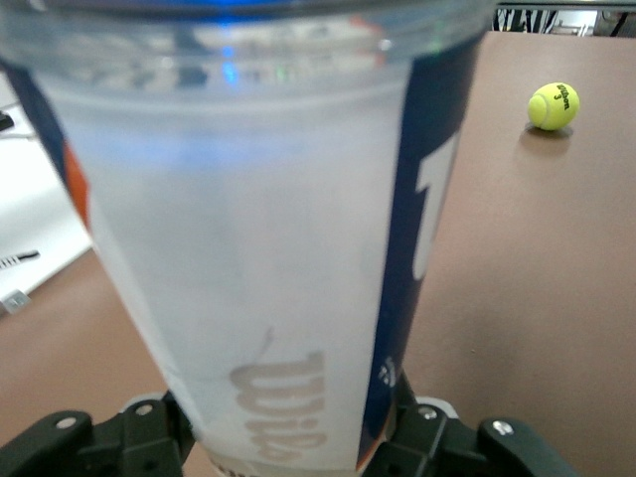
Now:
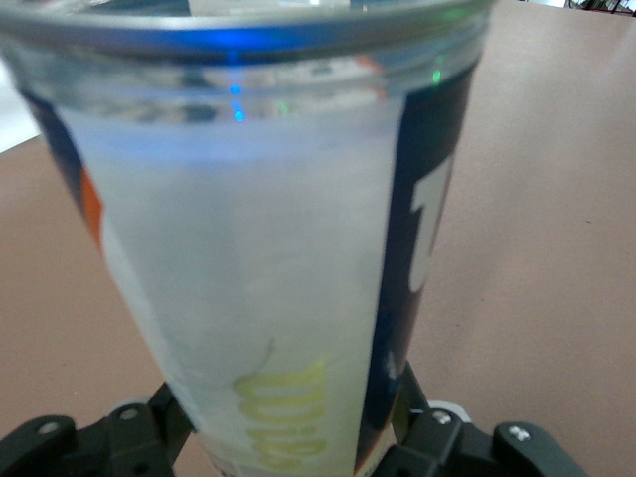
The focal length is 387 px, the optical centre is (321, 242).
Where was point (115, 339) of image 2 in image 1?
hidden
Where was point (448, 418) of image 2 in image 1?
on the gripper
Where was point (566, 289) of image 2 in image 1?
[619, 361]
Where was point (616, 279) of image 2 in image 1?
out of view
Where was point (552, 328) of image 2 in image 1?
[607, 404]
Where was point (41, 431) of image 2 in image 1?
on the gripper
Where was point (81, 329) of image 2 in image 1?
hidden
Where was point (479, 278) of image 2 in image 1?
[530, 352]
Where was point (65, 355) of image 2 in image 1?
hidden
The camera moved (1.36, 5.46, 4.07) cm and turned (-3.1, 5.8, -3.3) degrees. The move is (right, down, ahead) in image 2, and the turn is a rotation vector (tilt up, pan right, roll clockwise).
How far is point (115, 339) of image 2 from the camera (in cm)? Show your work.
Match in image 1: hidden, so can't triangulate
Depth ~ 25.0 cm
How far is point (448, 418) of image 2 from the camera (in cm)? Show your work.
Match in image 1: it moves with the camera, so can't triangulate
Depth ~ 11.0 cm
